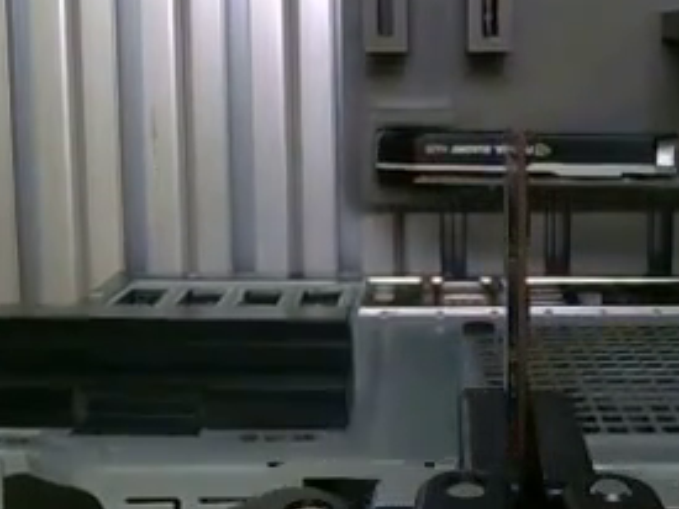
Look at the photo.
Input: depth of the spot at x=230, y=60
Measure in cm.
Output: It's roughly 35.9cm from the lens.
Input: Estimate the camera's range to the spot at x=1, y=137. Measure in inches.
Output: The spot at x=1, y=137 sits about 14.5in away.
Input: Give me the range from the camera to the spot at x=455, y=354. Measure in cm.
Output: Its depth is about 27.7cm.
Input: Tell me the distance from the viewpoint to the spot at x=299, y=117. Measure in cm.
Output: I'd say 36.1cm.
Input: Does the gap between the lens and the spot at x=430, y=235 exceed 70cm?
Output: no
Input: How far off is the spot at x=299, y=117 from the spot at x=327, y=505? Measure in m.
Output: Close to 0.255m.
